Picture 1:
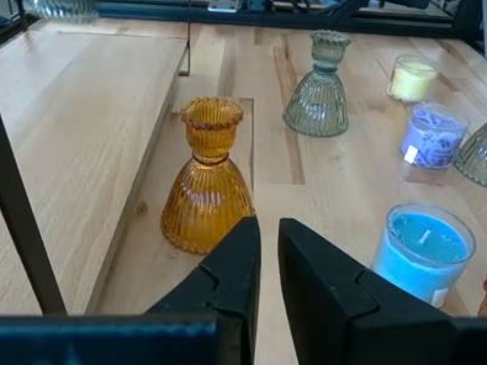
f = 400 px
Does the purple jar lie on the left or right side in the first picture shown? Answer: right
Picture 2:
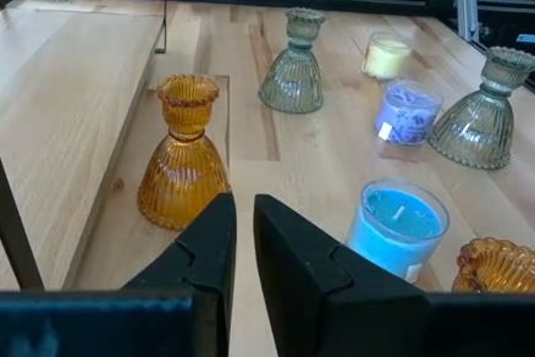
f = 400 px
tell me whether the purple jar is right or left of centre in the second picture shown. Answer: right
